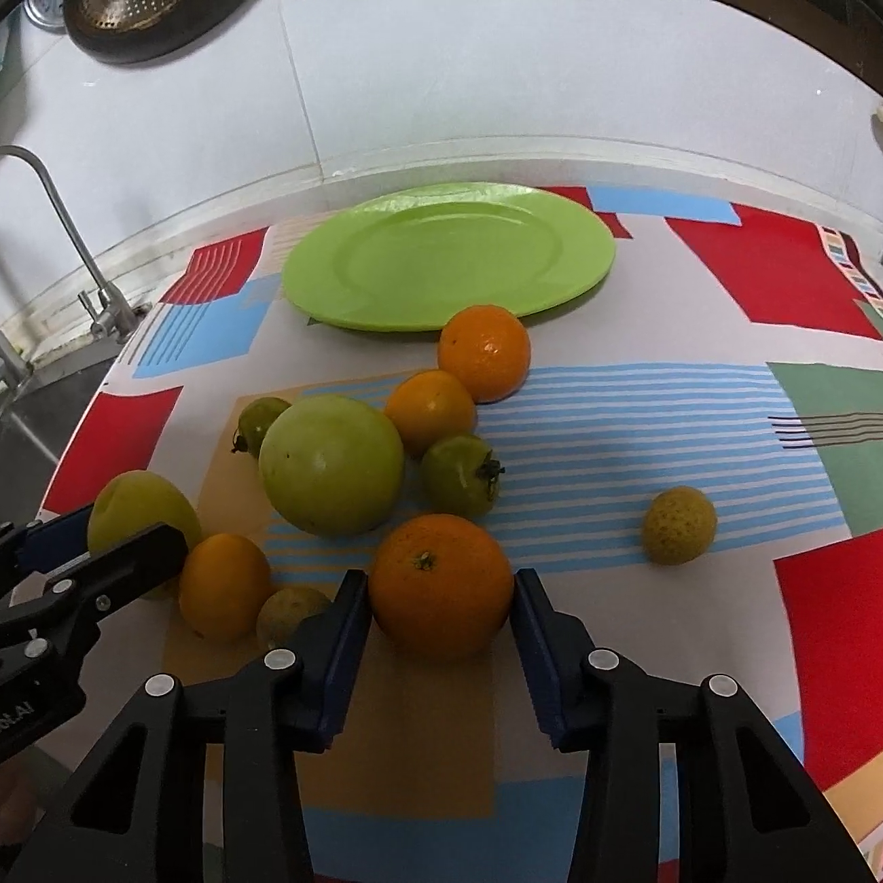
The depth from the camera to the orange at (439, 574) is 10.0 centimeters.
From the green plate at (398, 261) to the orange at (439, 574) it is 22.9 centimeters.
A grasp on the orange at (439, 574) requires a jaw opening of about 3.8 centimeters.
